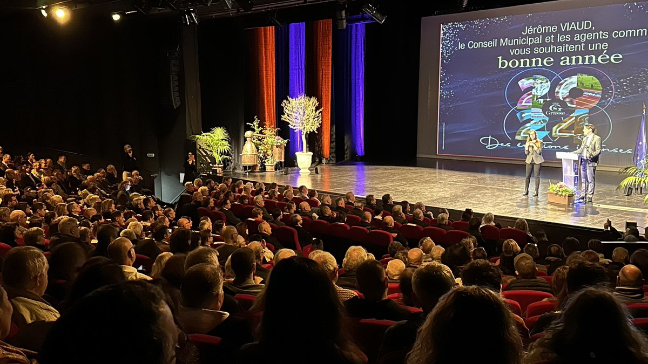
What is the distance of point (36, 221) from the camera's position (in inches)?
208

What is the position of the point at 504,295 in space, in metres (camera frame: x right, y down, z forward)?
(1.06, 0.67, 3.30)

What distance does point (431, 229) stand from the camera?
6.10 meters

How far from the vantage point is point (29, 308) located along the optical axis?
2.35 m

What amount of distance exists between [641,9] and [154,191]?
11337mm

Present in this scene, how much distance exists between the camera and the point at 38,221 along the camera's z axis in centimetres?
531

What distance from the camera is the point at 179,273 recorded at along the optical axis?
2838 mm

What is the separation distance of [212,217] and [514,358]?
19.8ft

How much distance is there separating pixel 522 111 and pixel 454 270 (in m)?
10.6

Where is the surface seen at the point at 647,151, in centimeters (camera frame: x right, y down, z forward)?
(662, -63, 1146)

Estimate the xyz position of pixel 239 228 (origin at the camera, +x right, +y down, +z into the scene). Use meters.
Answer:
(-0.82, 0.46, 5.43)

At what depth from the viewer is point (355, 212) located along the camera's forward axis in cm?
704

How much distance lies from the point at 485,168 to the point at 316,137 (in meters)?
4.76

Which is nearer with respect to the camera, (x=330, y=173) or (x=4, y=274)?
(x=4, y=274)

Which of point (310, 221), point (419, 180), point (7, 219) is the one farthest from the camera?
point (419, 180)

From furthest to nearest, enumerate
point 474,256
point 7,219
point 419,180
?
point 419,180 → point 7,219 → point 474,256

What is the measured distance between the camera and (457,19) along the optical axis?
14.4 metres

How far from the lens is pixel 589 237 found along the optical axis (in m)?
7.08

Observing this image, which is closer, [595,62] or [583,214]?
[583,214]

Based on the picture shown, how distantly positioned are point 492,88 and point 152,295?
46.1 feet

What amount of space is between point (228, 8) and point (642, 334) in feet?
34.1

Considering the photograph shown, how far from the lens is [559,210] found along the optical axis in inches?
327

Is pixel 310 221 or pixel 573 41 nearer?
pixel 310 221
